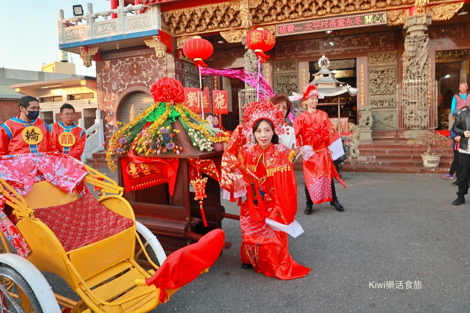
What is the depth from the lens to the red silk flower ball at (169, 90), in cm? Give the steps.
Edge pixels: (150, 90), (183, 90)
True size across the view ≈ 33.5 cm
Apparent size = 183 - 150 = 33 px
Focal length ≈ 310 px
Depth = focal length * true size / apparent size = 310 * 33.5 / 33 = 314.7 cm
